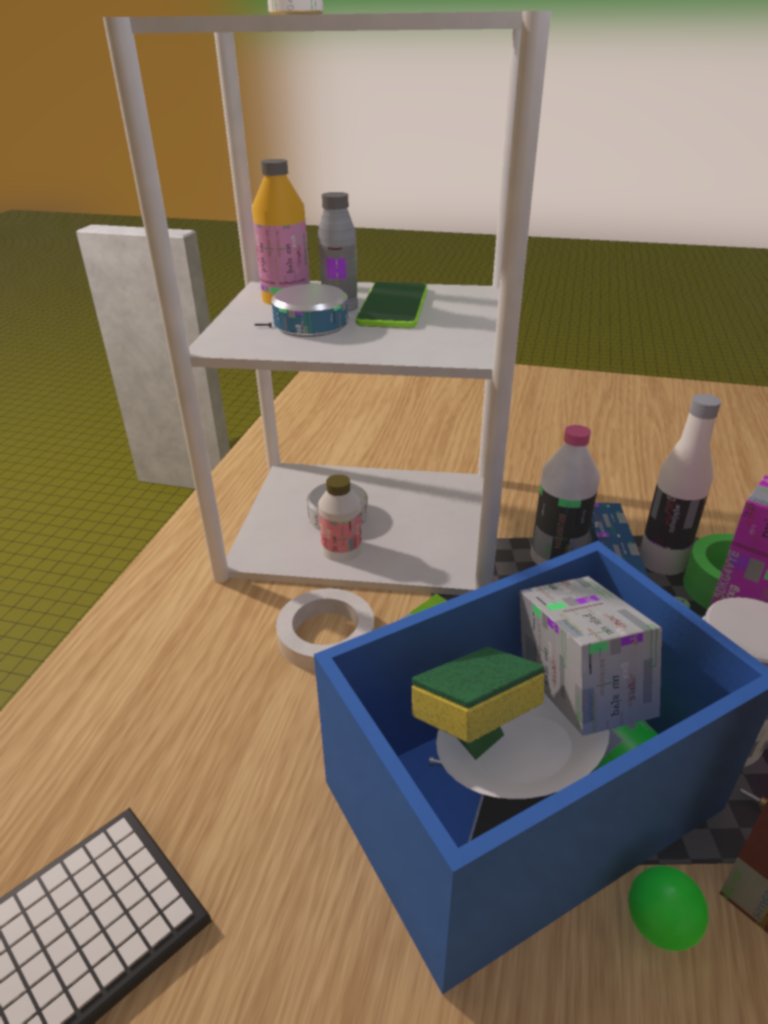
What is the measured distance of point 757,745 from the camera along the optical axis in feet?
2.10

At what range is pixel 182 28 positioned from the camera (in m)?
0.56

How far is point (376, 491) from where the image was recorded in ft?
3.41

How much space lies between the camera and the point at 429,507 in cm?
100.4

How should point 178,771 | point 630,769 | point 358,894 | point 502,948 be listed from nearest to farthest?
point 630,769 < point 502,948 < point 358,894 < point 178,771

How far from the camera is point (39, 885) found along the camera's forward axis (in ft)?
1.84

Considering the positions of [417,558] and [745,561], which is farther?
[417,558]

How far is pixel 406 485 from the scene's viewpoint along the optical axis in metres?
1.05

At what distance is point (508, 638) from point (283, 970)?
1.073ft

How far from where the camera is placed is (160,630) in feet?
2.70

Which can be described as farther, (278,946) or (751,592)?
(751,592)

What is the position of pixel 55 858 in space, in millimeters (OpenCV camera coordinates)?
(-281, 296, 597)

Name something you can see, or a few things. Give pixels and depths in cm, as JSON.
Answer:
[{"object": "bottle", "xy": [340, 520], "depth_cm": 86.6}]

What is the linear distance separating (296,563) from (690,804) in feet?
1.71

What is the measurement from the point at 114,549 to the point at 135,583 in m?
1.14

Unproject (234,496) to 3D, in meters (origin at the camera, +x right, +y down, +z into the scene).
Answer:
(-0.226, -0.023, 1.055)

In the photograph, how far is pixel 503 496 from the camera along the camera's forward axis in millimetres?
1048

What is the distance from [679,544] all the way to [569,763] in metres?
0.40
